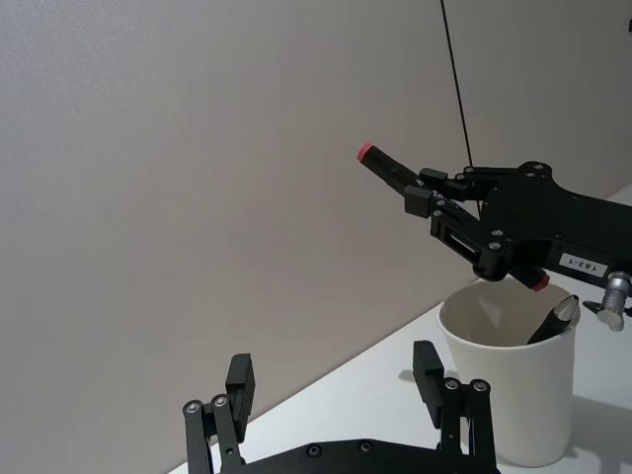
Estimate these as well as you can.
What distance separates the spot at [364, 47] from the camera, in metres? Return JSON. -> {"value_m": 0.401}
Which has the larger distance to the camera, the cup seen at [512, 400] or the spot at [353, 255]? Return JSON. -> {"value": "spot at [353, 255]"}
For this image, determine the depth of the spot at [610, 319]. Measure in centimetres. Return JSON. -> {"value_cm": 17.7}
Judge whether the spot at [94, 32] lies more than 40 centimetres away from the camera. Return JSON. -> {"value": false}
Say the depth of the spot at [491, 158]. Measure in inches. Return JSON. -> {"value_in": 20.1}
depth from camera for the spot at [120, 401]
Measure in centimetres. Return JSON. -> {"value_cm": 33.2}
